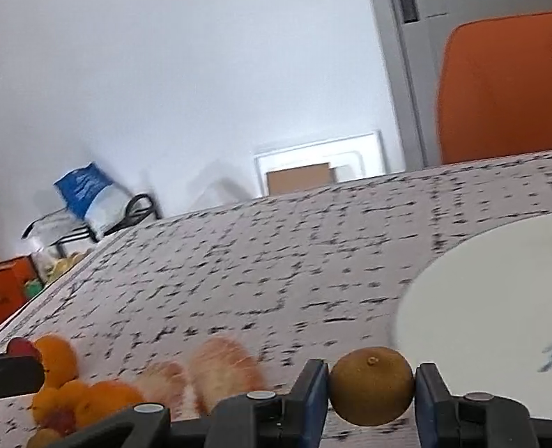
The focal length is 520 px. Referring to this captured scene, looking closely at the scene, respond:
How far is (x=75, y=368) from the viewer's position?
0.358 m

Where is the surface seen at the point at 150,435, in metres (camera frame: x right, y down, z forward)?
(-0.022, 0.035, 0.081)

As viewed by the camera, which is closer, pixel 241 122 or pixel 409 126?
pixel 409 126

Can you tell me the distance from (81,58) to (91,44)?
77 mm

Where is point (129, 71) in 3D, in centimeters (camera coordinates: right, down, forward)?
(-59.5, -59.6, 194.6)

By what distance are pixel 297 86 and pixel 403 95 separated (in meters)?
0.371

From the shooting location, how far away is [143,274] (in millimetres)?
514

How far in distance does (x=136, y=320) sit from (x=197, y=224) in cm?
23.0

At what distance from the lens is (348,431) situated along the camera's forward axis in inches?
9.20

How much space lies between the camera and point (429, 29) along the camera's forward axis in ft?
5.211

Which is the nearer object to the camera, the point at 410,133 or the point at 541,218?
the point at 541,218

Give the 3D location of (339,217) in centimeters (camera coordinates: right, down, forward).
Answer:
(6.1, -0.6, 49.6)

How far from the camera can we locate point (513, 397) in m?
0.211

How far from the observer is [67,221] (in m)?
2.103

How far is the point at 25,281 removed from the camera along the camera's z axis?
2290mm

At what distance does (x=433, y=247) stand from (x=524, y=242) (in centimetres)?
9.7

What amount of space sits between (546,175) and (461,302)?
0.811ft

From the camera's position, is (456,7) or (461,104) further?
(456,7)

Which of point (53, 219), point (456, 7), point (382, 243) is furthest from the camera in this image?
point (53, 219)

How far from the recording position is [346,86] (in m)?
1.742

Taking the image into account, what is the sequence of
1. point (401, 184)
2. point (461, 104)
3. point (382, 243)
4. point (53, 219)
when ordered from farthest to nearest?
point (53, 219)
point (461, 104)
point (401, 184)
point (382, 243)

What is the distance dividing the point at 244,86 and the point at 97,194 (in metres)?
0.721

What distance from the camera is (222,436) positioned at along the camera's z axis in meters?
0.082
